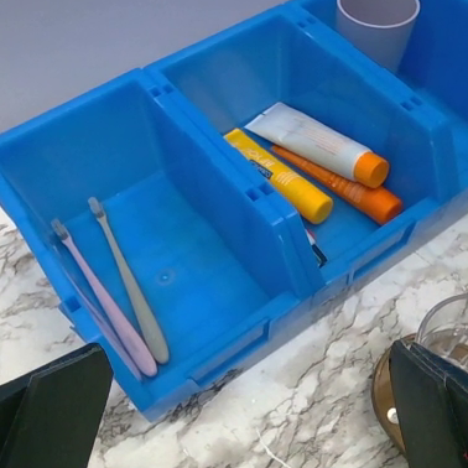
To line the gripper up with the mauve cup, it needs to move 11.4cm to the right.
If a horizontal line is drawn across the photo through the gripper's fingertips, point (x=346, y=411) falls below it.
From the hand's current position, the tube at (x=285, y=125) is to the right.
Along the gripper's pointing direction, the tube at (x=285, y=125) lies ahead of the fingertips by 36.3cm.
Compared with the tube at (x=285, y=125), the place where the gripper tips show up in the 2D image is lower.
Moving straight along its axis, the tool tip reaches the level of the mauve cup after 38.7cm.
